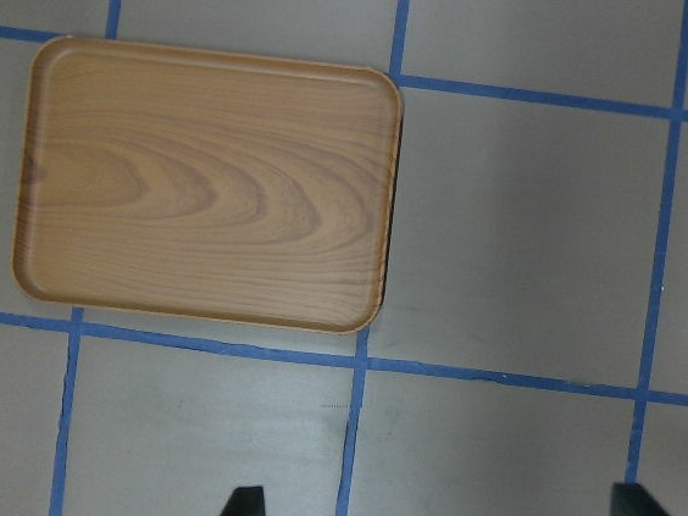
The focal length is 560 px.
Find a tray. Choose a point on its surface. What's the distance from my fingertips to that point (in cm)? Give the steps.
Where the fingertips would meet: pixel (433, 497), depth ≈ 16.0 cm
Tray: pixel (200, 183), depth ≈ 47.6 cm
Forward = object depth - fingertip depth = 47.6 - 16.0 = 31.6 cm
Right of the fingertips ≈ -17.3 cm
Down from the fingertips ≈ -15.0 cm
Straight-line distance = √(forward² + right² + down²) = √(31.6² + (-17.3)² + (-15.0)²) = 39.0 cm
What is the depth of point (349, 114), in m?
0.47
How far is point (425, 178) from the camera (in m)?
0.48
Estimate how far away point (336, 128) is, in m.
0.48
